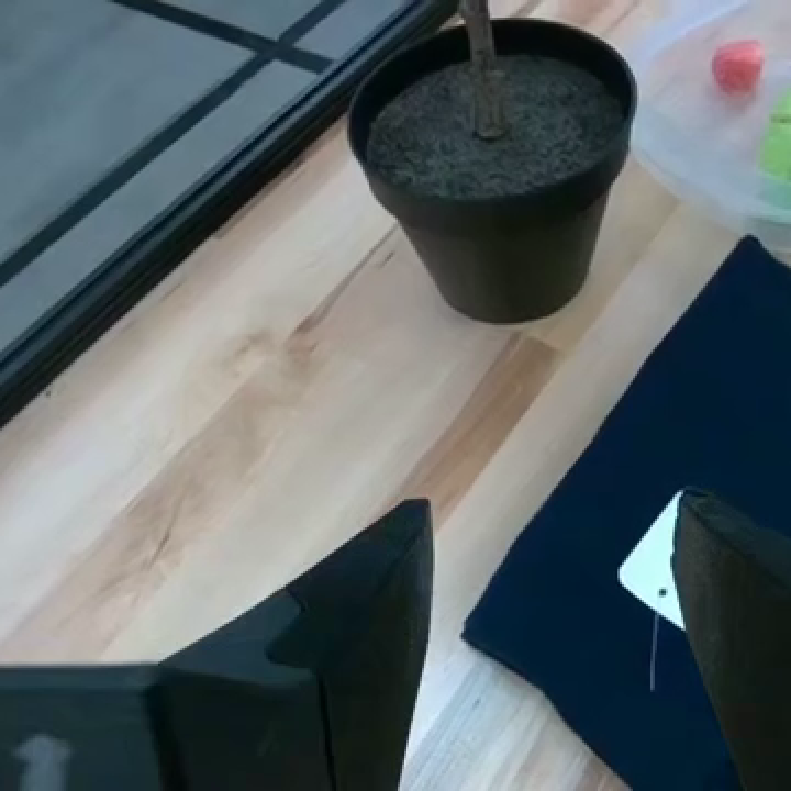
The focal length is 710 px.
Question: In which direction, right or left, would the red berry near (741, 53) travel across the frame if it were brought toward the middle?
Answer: Left.

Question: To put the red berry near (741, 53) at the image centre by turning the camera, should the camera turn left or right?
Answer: Right.

